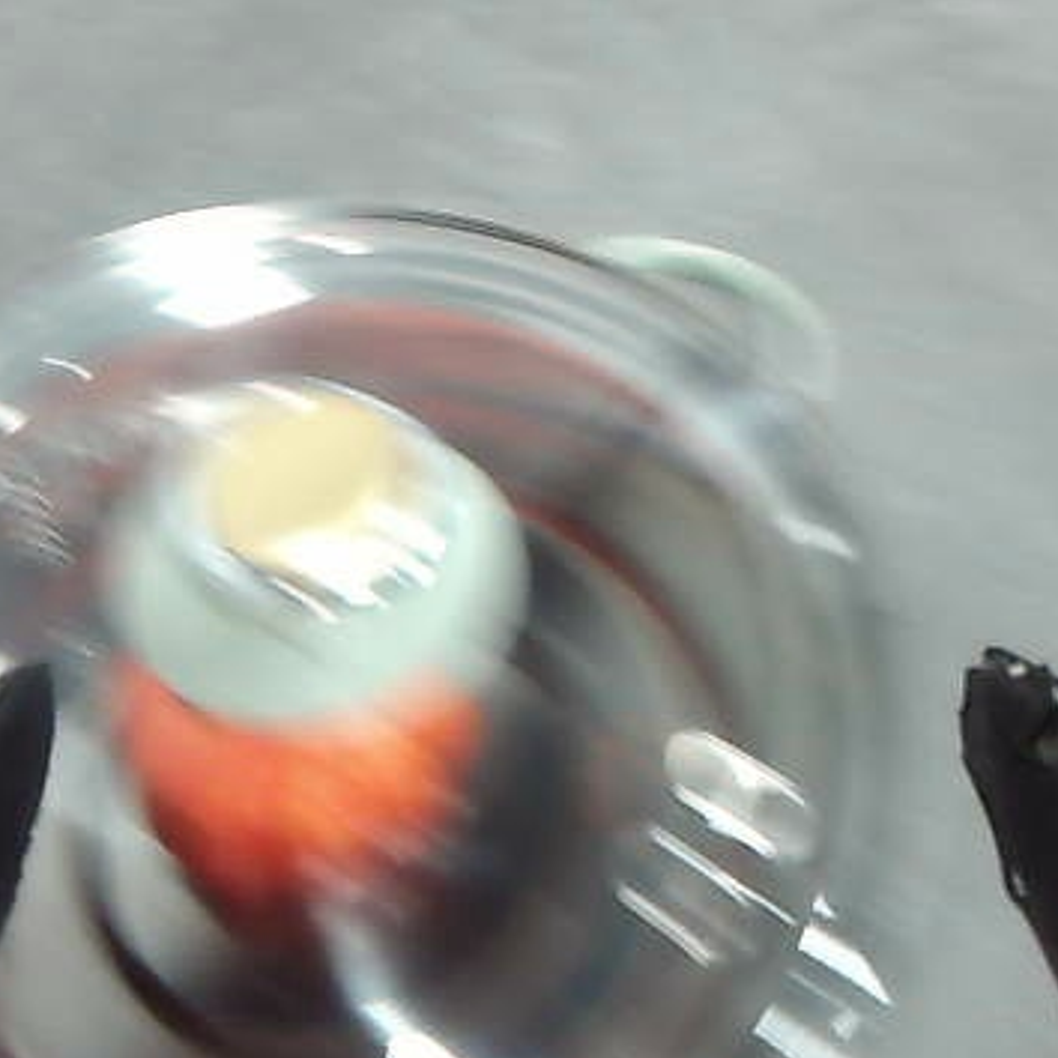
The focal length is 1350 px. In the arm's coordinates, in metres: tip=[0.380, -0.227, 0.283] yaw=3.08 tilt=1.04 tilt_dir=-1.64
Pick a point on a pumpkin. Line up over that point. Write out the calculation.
Pumpkin: at (300, 793)
Going straight down, the gripper lands: below the image
Error right in the image ≈ -0.043 m
Error up in the image ≈ 0.060 m
Image right, in the arm's axes = (cos(yaw), sin(yaw)) = (cos(3.08), sin(3.08)) = (-0.998, 0.062)
Image up, in the arm's axes = (-sin(yaw), cos(yaw)) = (-0.062, -0.998)
Move = error right * image right + error up * image up = -0.043 * (-0.998, 0.062) + 0.060 * (-0.062, -0.998) = (0.039, -0.063) m
Target = tip + move = (0.380, -0.227) + (0.039, -0.063) = (0.419, -0.290) m
Distance to move = sqrt(0.039^2 + (-0.063)^2) = 0.074 m
Lined up before the move (within 0.02 m)? 0.074 >= 0.02, so no
